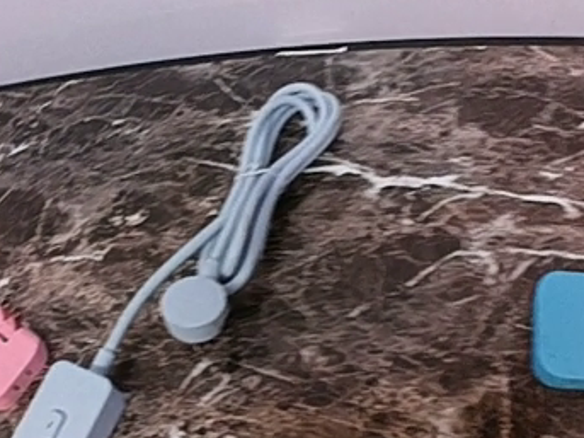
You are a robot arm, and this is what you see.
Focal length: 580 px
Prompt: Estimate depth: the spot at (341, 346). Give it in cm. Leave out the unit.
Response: 32.3

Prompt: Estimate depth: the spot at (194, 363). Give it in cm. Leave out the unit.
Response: 32.8

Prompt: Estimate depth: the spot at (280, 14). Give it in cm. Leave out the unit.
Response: 48.9

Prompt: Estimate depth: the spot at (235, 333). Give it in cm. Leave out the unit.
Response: 33.7

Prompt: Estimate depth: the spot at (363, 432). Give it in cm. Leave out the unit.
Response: 29.2

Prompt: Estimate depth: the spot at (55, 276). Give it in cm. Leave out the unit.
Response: 38.2

